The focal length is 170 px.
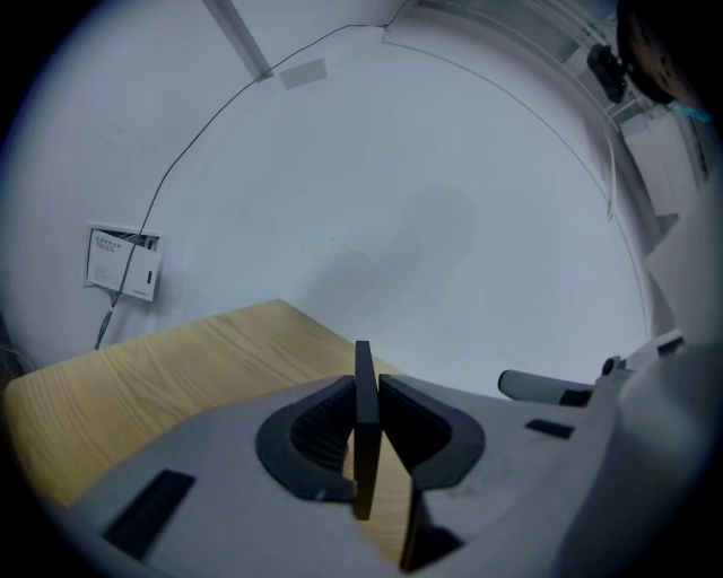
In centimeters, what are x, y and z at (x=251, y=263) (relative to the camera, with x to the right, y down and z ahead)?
(-37.9, -8.4, 51.2)

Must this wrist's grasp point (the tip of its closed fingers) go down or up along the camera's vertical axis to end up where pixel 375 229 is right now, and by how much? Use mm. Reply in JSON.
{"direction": "up", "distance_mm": 227}

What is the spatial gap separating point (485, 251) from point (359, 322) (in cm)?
46.0

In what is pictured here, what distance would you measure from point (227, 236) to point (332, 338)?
524 millimetres

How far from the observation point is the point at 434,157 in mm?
454

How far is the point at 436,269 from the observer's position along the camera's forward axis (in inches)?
19.11

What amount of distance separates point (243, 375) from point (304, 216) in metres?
0.456

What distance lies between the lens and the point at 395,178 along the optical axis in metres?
0.468

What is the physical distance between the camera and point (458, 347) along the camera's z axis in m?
0.502

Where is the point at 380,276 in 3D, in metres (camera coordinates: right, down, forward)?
(0.049, -0.037, 0.495)

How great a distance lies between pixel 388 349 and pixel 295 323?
0.288m

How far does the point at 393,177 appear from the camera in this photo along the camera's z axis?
0.468m

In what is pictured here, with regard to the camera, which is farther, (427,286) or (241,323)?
(427,286)

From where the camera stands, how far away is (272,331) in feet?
1.130

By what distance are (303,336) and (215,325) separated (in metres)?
0.199

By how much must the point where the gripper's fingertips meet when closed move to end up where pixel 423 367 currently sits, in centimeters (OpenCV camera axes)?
(18.7, 20.7, 40.3)

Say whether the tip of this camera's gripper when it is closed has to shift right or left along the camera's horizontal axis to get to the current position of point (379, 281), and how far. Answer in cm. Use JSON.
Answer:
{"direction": "right", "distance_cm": 3.8}

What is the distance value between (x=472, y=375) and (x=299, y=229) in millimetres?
767

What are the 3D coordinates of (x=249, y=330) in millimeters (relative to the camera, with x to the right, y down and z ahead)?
(-228, 84, 298)

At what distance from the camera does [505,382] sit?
0.386 feet

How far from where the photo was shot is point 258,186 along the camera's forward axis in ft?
1.602

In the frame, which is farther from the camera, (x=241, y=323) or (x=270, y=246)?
(x=270, y=246)

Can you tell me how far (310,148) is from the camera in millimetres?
470

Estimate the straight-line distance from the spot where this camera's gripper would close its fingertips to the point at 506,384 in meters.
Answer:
0.127

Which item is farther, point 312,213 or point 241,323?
point 312,213
